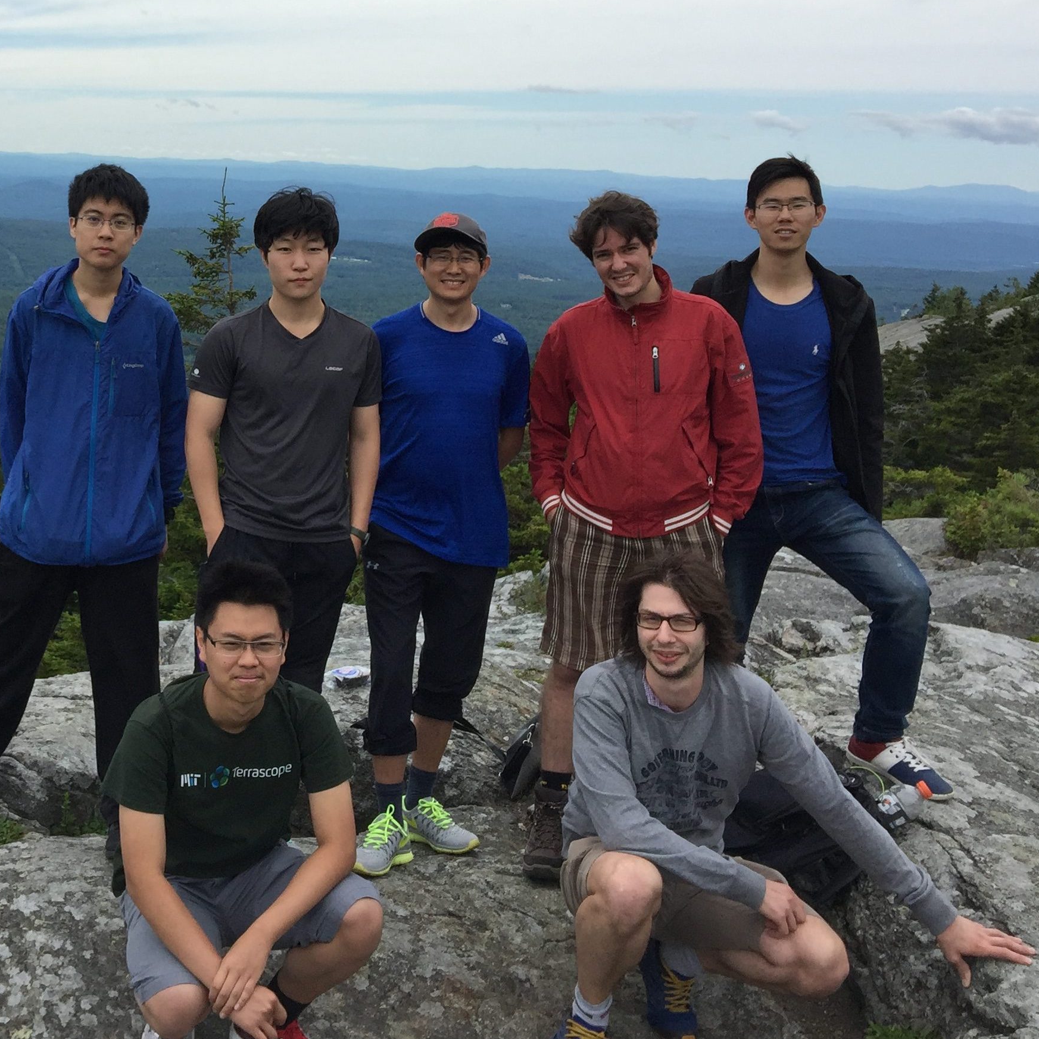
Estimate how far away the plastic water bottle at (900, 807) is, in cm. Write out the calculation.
Endpoints: (879, 821), (921, 791)
Actual size ≈ 25.0 cm
Size in the image = √((921 − 879)² + (821 − 791)²) = 52 px
Focal length ≈ 1080 px
Depth = focal length × actual size / size in the image = 1080 × 25.0 / 52 = 519.2 cm
